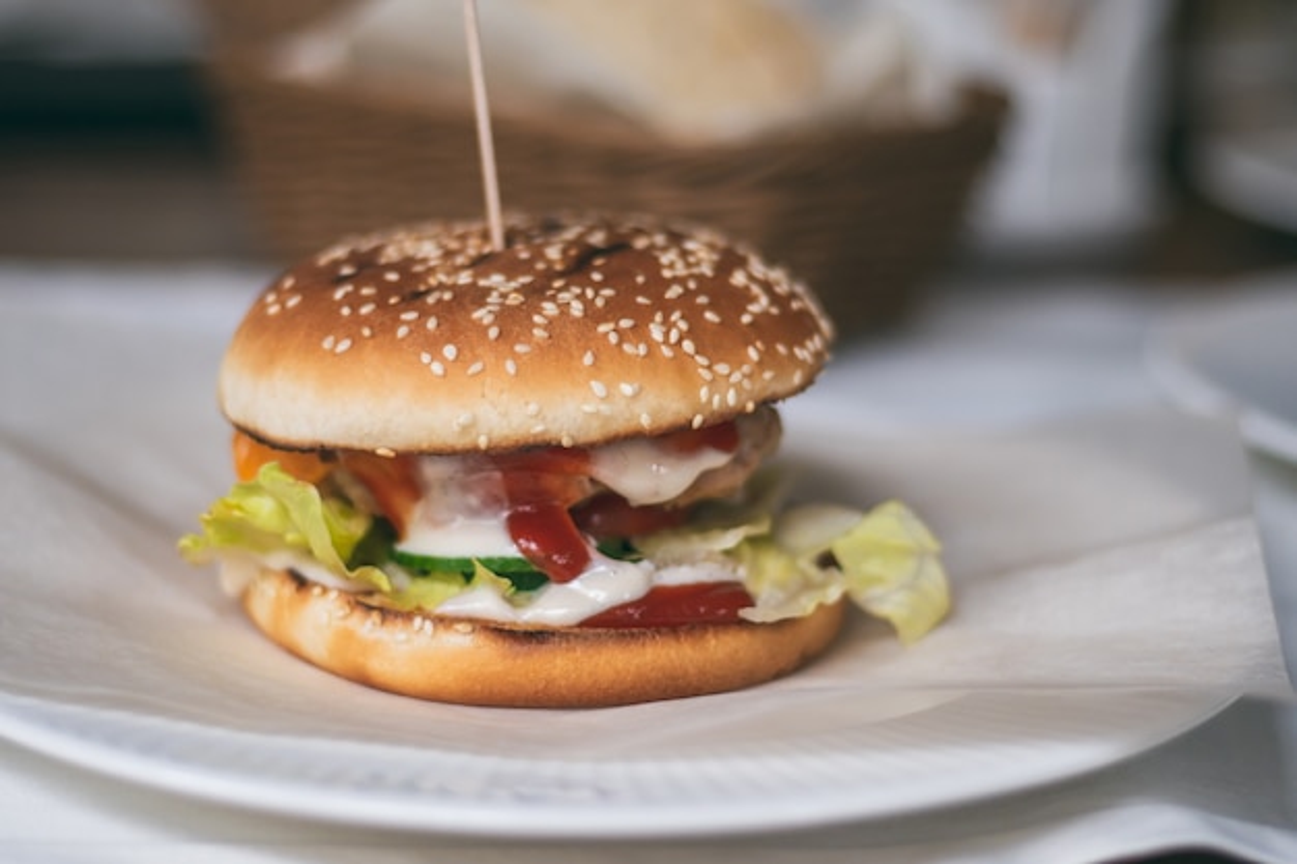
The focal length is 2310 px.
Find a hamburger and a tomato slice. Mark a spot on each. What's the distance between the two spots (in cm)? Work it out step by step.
Hamburger: pixel (541, 471), depth ≈ 42.4 cm
Tomato slice: pixel (676, 608), depth ≈ 42.6 cm
Difference in the image plane ≈ 3.5 cm
Depth difference = 42.6 - 42.4 = 0.2 cm
Total distance = √(difference in the image plane² + depth difference²) = √(3.5² + 0.2²) = 3.5 cm
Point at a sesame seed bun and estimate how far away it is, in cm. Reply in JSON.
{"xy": [519, 338], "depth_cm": 41.4}
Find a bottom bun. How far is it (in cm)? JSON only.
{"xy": [525, 651], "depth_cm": 41.0}
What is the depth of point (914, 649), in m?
0.440
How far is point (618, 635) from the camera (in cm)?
41.3
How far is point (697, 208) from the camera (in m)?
0.636
